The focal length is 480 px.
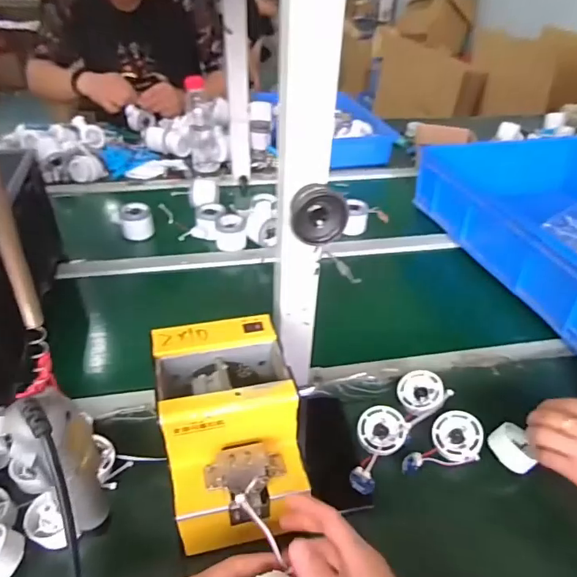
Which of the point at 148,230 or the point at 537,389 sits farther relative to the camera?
the point at 148,230

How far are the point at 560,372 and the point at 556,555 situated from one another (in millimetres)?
263

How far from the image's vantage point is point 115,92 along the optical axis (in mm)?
1346

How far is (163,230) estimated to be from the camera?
37.83 inches

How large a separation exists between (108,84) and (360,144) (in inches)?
26.20

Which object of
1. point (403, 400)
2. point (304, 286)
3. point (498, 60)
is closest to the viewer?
point (304, 286)

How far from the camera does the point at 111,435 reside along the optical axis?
53.2 centimetres

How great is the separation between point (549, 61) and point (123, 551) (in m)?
2.449

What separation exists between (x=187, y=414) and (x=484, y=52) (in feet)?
8.410

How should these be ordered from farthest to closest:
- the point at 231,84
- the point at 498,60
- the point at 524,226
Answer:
the point at 498,60 > the point at 231,84 > the point at 524,226

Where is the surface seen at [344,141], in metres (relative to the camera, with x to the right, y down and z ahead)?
(0.144, -0.360, 1.295)

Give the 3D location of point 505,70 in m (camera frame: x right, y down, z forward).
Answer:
(1.003, -0.969, 2.367)

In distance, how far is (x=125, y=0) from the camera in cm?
138.6

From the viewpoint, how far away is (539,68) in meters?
2.225

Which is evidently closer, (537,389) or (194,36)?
(537,389)

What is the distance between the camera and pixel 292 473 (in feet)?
1.395

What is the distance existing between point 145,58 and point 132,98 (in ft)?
0.782

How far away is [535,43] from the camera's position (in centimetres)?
223.4

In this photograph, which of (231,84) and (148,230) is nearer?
(148,230)

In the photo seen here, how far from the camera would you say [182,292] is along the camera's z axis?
7.689 ft

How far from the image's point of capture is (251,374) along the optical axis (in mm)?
502

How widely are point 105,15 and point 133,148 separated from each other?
442 millimetres

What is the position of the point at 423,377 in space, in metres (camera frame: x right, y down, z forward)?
(0.171, 0.117, 0.590)
